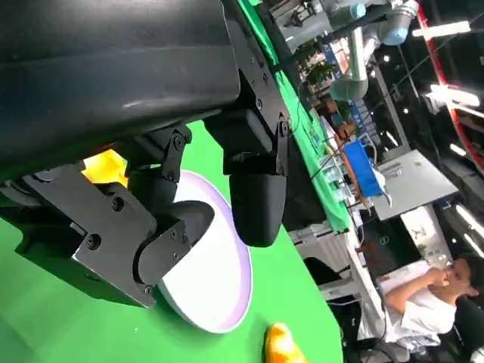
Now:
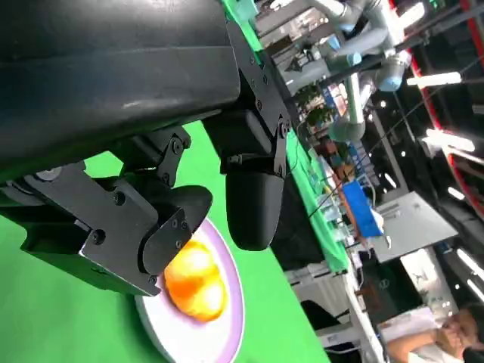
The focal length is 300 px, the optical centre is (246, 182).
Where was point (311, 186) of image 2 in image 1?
[313, 147]
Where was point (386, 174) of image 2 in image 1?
[387, 132]
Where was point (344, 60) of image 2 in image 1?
[347, 12]
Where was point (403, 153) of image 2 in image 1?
[406, 111]
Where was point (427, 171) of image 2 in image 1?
[430, 128]
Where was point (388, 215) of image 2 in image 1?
[389, 174]
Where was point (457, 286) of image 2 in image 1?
[453, 240]
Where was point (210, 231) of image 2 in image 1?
[216, 196]
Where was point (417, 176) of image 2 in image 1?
[419, 133]
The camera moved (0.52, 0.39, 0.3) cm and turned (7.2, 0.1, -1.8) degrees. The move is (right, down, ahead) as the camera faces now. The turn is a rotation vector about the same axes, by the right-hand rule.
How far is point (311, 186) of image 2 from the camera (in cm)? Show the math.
Match in image 1: (313, 147)
Lens distortion: small
Without the rotation = (313, 147) rotated by (-7.2, -0.1, 1.8) degrees = (313, 187)
Disparity in x = 313 − 311 = 2 px, too small to triangulate
Depth ≈ 118.1 cm
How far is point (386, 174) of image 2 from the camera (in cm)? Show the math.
Match in image 1: (387, 132)
Lens distortion: small
Without the rotation = (387, 132) rotated by (-7.2, -0.1, 1.8) degrees = (386, 175)
Disparity in y = 175 − 174 = 1 px, too small to triangulate
Depth ≈ 524.1 cm
